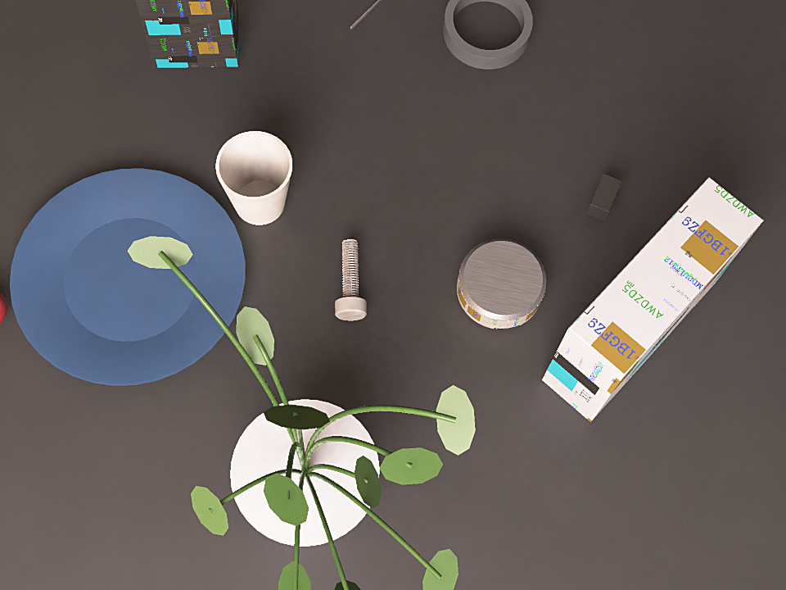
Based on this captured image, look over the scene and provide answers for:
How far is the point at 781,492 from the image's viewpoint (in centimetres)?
117.4

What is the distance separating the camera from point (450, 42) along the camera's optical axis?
1316 millimetres

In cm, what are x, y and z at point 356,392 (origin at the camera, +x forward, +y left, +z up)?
(119.4, 3.5, -9.3)

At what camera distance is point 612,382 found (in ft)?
3.535

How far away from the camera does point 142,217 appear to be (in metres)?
1.245

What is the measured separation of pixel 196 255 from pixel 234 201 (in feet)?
0.242

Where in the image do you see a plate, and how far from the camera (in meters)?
(117, 296), 1.215 meters

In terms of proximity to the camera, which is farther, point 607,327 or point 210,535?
point 210,535

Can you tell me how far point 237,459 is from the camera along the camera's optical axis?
41.41 inches

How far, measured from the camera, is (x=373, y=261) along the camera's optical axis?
1.241 metres

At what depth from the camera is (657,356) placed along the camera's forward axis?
3.993 ft

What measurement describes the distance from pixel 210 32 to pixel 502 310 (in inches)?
15.93

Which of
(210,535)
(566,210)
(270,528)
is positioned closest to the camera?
(270,528)

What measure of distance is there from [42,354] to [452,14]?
1.797 ft

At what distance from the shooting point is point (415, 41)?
1332mm

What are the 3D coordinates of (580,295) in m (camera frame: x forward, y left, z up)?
(1.237, -0.186, 0.000)

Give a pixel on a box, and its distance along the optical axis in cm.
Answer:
[649, 298], 107.2 cm

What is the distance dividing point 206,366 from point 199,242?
12.7 centimetres

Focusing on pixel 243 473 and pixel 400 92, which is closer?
pixel 243 473
